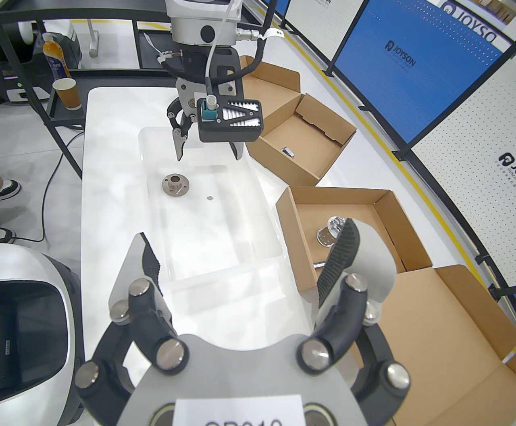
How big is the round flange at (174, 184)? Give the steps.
True span ≈ 5.3 cm
Endpoints: (162, 184), (189, 184)
Span in the image = 189 - 162 = 27 px
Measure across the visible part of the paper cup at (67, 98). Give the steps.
True span ≈ 11.6 cm
Endpoints: (62, 78), (70, 110)
Span in the image = √((70 - 62)² + (110 - 78)²) = 33 px
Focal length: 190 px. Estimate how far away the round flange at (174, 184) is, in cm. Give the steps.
Distance from the camera = focal length × true span / span in the image = 190 × 5.3 / 27 = 37.3 cm
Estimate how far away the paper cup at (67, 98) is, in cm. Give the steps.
Distance from the camera = focal length × true span / span in the image = 190 × 11.6 / 33 = 66.8 cm
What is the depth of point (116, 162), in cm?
38.9
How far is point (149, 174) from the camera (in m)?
0.397
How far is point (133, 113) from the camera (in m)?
0.470
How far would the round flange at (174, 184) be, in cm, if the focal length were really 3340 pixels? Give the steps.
Distance from the camera = focal length × true span / span in the image = 3340 × 5.3 / 27 = 655.6 cm
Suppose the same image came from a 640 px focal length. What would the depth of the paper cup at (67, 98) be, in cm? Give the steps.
Distance from the camera = focal length × true span / span in the image = 640 × 11.6 / 33 = 225.0 cm
